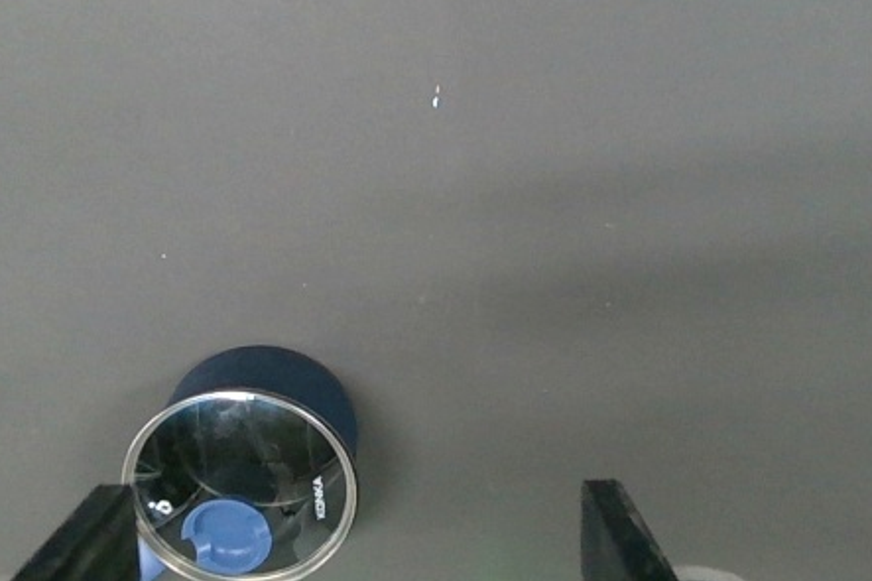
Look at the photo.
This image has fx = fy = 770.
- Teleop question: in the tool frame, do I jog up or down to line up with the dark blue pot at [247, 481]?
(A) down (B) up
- (A) down
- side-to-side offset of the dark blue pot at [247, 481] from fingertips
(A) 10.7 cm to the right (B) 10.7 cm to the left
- (B) 10.7 cm to the left
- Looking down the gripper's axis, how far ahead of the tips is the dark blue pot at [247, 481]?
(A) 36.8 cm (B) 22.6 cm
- (A) 36.8 cm
